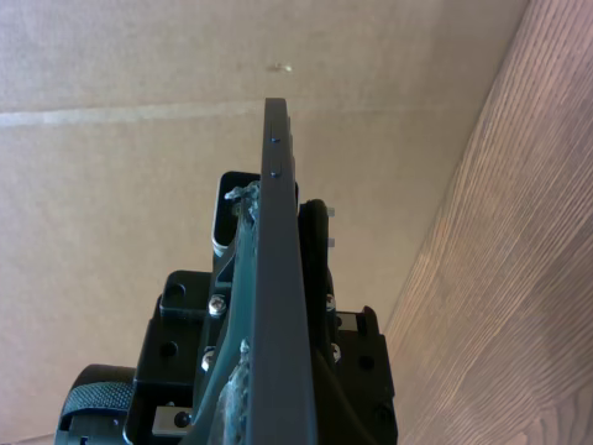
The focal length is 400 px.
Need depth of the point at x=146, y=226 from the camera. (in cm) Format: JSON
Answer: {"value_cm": 45.7}
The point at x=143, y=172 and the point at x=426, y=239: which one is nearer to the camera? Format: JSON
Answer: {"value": "point at x=143, y=172"}
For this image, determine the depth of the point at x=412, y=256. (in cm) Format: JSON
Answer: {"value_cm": 61.7}
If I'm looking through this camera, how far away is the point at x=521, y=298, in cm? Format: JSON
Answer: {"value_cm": 42.3}
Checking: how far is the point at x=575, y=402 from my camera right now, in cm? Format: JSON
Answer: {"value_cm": 37.7}
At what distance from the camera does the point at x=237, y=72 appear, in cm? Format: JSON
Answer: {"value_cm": 35.8}
